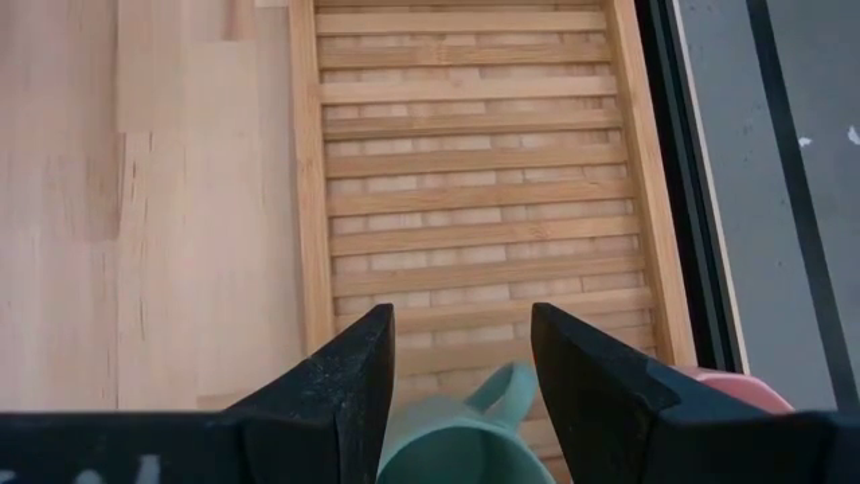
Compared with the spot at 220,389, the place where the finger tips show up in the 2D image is higher.
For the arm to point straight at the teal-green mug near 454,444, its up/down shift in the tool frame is 6 in down.
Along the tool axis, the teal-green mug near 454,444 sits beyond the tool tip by 4 in.
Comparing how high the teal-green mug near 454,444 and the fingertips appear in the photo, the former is lower.
